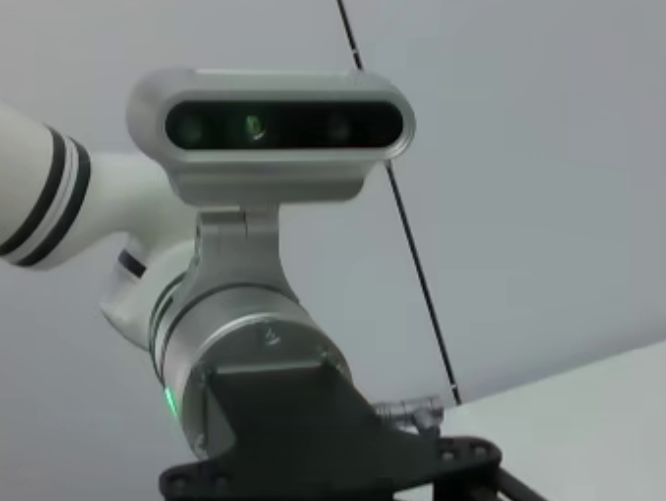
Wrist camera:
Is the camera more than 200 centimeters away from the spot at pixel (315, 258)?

No

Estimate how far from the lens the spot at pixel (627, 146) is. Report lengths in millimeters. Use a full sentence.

The range from the camera to the spot at pixel (627, 146) is 814 millimeters.

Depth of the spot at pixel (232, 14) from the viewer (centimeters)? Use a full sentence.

Relative to the camera, the spot at pixel (232, 14) sits at a depth of 78.9 centimeters.

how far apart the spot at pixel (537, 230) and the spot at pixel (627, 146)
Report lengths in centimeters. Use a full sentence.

distance from the spot at pixel (537, 230) to the spot at pixel (627, 146) is roughly 8.5 centimeters

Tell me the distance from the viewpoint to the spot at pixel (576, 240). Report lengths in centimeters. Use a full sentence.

The range from the camera to the spot at pixel (576, 240) is 82.1 centimeters.

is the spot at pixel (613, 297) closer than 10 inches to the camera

No

